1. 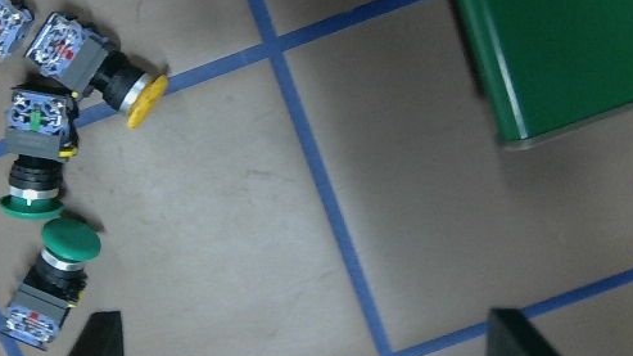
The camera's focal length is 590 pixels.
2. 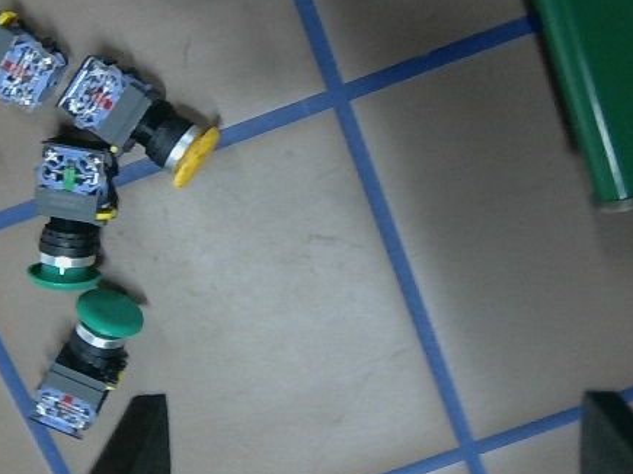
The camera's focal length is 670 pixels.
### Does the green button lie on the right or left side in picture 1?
Left.

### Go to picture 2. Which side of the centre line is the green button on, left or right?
Left.

